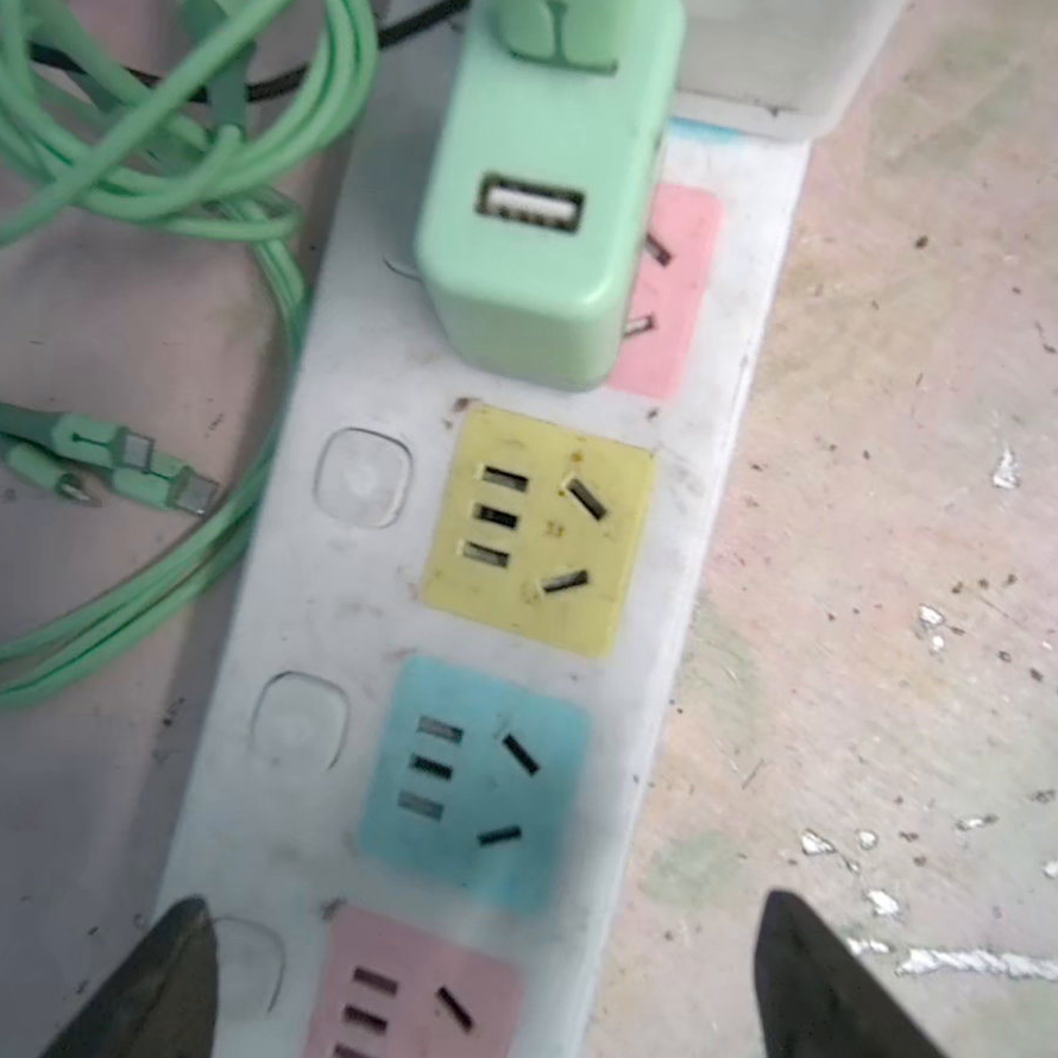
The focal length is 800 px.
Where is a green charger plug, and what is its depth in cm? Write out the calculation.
Pixel: (529, 232)
Opposite edges: (474, 20), (677, 57)
Span in pixels = sqrt((677 - 474)^2 + (57 - 20)^2) = 206 px
True span ≈ 2.4 cm
Depth = focal length * true span / span in pixels = 800 * 2.4 / 206 = 9.3 cm
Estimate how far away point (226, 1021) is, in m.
0.14
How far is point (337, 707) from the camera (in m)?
0.14
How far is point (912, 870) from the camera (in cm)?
15.4
